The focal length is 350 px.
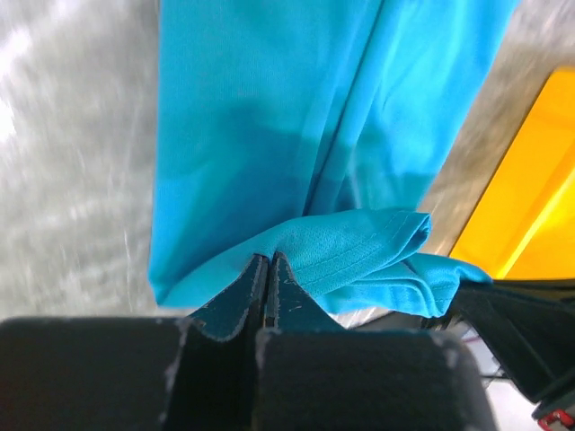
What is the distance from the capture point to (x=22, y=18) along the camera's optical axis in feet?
0.429

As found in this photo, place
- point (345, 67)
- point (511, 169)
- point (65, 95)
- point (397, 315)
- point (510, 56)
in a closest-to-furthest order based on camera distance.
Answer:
point (65, 95), point (345, 67), point (510, 56), point (511, 169), point (397, 315)

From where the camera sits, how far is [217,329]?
7.2 cm

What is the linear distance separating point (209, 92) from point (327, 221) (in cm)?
8.6

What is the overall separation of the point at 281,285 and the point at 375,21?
164mm

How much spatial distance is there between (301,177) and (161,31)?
112mm

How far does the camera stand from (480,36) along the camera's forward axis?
232 millimetres

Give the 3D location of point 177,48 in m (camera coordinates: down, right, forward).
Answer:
(-0.076, -0.049, 0.156)

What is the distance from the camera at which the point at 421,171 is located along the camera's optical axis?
0.912 ft

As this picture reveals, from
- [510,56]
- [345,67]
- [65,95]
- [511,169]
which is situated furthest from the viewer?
[511,169]

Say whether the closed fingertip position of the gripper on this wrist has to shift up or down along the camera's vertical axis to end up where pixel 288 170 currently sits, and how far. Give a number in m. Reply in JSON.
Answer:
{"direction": "up", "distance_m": 0.047}

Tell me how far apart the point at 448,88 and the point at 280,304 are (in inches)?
8.89

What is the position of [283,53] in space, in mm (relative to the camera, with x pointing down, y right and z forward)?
(-84, -1, 180)

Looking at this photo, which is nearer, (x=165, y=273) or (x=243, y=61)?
(x=243, y=61)

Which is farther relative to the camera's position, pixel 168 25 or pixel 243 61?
pixel 243 61

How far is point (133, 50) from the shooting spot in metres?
0.152

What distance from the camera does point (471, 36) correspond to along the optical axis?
0.230 meters

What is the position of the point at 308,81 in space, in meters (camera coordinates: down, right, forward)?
(-0.076, 0.012, 0.195)

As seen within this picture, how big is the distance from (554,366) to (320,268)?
144 mm

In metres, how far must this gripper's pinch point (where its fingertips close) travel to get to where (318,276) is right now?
0.031

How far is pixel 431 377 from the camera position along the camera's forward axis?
31mm

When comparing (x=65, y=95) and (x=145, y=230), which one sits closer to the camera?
(x=65, y=95)

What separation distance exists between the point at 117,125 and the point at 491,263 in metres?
0.337

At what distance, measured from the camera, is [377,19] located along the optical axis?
191mm

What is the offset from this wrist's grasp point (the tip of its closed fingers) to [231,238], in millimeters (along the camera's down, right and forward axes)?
(-4, -29, 77)

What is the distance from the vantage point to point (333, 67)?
0.196 meters

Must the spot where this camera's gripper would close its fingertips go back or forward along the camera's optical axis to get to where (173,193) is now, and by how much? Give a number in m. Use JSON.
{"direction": "forward", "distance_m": 0.044}
